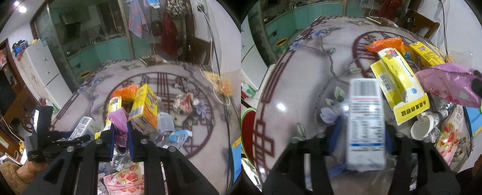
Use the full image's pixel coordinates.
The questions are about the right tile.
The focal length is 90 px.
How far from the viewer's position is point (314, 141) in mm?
66

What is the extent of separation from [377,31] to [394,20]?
857 mm

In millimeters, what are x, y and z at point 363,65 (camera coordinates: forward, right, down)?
(210, 5, -68)

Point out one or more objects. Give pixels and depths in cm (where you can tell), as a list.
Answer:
- long yellow box [399,84]: 14.9 cm
- yellow carton [426,56]: 14.8 cm
- red stool [247,131]
- patterned round table [301,74]: 17.1 cm
- strawberry packet [450,137]
- orange bag [387,43]: 18.7 cm

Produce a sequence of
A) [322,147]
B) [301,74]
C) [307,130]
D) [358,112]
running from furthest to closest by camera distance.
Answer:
[301,74] > [307,130] > [358,112] > [322,147]

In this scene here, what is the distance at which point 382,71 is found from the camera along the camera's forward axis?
18.9cm

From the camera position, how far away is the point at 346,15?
75.8 centimetres

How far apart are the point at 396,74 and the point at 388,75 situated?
0.027 meters

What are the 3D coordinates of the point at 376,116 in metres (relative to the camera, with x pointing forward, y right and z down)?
(0.098, 0.017, 0.024)

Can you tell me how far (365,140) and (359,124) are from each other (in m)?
0.019

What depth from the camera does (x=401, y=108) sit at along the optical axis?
125 mm

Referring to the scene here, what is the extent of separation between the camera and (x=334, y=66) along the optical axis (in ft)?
0.640

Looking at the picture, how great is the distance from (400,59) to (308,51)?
0.238m

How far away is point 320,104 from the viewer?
149 millimetres

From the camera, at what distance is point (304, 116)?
0.133m

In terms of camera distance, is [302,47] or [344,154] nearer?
[344,154]

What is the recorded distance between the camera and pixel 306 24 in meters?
1.620

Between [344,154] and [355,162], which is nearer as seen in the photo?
[355,162]
